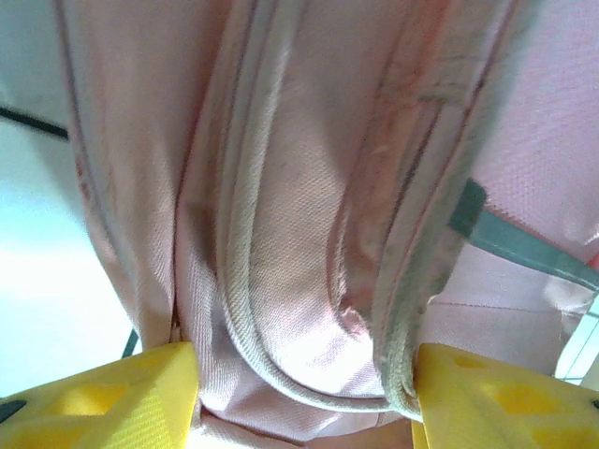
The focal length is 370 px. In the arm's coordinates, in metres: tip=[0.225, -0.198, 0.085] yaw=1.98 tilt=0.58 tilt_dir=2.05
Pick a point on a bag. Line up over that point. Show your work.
Bag: at (279, 152)
Where the gripper would land: (291, 348)
Gap right in the picture ~ 0.001 m
Gap up in the picture ~ 0.051 m
Picture right, in the arm's axes = (cos(yaw), sin(yaw)) = (cos(1.98), sin(1.98)) = (-0.398, 0.917)
Picture up, in the arm's axes = (-sin(yaw), cos(yaw)) = (-0.917, -0.398)
Move = gap right * picture right + gap up * picture up = 0.001 * (-0.398, 0.917) + 0.051 * (-0.917, -0.398) = (-0.047, -0.019) m
Goal = tip + move = (0.225, -0.198) + (-0.047, -0.019) = (0.178, -0.217) m
Distance to move = sqrt((-0.047)**2 + (-0.019)**2) = 0.051 m
Lined up before the move (within 0.02 m)? 0.051 >= 0.02, so no
